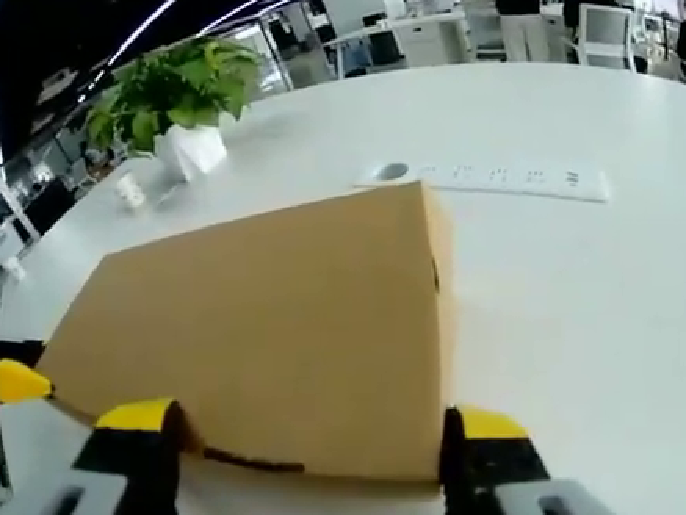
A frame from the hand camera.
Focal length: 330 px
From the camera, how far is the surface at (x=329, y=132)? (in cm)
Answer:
Approximately 56.0 centimeters.
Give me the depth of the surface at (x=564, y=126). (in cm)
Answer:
The depth is 34.5 centimeters.
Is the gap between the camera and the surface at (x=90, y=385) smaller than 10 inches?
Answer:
Yes.
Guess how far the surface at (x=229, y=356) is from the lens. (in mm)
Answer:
It's roughly 116 millimeters from the lens.
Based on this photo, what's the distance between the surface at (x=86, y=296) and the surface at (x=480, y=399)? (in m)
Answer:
It's about 0.283 meters.
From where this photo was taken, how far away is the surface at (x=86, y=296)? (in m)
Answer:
That's 0.196 meters.
